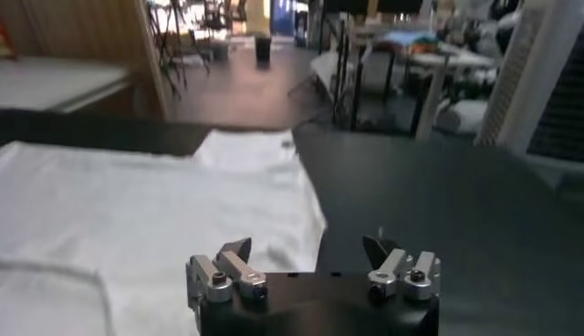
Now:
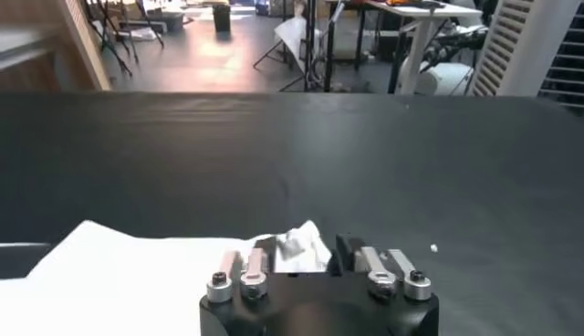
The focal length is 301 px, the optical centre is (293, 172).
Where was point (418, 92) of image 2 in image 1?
[441, 128]
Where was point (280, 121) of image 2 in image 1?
[302, 153]
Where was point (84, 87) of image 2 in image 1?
[152, 111]
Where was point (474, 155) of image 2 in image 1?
[430, 184]
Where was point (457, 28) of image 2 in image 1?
[476, 73]
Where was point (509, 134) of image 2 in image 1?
[462, 172]
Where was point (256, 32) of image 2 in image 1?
[293, 62]
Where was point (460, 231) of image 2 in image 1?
[402, 228]
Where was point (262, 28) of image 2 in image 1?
[299, 59]
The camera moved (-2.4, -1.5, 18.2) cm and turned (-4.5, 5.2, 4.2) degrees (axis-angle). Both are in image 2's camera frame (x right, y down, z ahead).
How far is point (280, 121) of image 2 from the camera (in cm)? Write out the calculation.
In image 1: (302, 153)
Lens distortion: small
With the camera's turn undone = (302, 153) rotated by (4.5, -5.2, -4.2) degrees = (272, 129)
Disparity in x = 272 - 280 = -8 px, too small to triangulate
Depth by eye: about 40.5 cm
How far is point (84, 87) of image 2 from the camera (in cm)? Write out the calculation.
In image 1: (152, 111)
Lens distortion: small
With the camera's turn undone = (152, 111) rotated by (4.5, -5.2, -4.2) degrees = (109, 95)
Disparity in x = 109 - 84 = 25 px
Pixels from centre = 109 - 293 = -184 px
Depth = (focal length * move right - pixels from centre * move ahead) / disparity = (301 * (-2.4) - (-184) * 18.2) / 25 = (-722.4 - (-3348.8)) / 25 = 2626.4 / 25 = 105.1 cm
